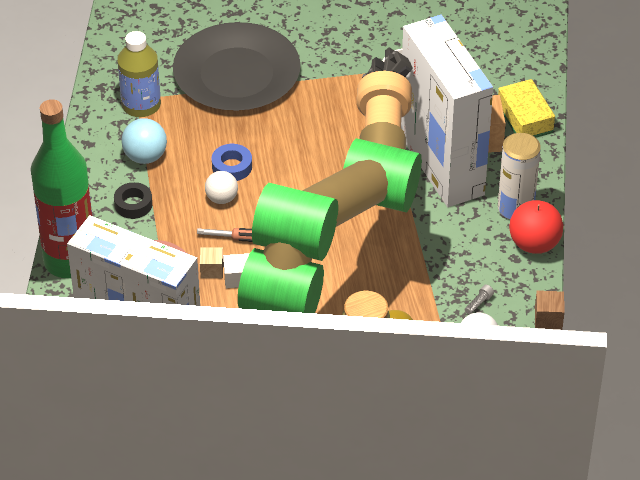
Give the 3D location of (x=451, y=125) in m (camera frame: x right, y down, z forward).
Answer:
(0.184, -0.160, 3.125)

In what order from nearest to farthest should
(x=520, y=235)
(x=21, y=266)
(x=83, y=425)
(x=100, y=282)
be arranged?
(x=83, y=425), (x=100, y=282), (x=520, y=235), (x=21, y=266)

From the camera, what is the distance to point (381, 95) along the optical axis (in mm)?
3129

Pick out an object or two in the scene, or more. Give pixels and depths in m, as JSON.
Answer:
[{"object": "can", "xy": [518, 172], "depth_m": 3.151}, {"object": "bolt", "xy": [480, 298], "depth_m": 3.113}]

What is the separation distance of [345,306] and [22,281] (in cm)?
120.9

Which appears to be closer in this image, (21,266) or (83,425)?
(83,425)

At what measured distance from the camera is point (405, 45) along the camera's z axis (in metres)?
3.20

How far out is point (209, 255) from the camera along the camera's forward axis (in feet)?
10.31

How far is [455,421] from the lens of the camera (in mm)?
2483

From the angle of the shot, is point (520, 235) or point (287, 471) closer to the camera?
point (287, 471)

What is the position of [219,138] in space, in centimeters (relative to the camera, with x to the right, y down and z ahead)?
(-15.0, -15.2, 334.0)

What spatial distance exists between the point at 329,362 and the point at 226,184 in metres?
0.83

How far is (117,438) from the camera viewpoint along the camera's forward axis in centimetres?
256.1

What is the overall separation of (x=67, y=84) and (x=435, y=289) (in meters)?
1.43

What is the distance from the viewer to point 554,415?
2.46 meters

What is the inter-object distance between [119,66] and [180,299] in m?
0.54

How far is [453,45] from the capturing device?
124.20 inches

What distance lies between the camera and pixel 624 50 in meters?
4.42
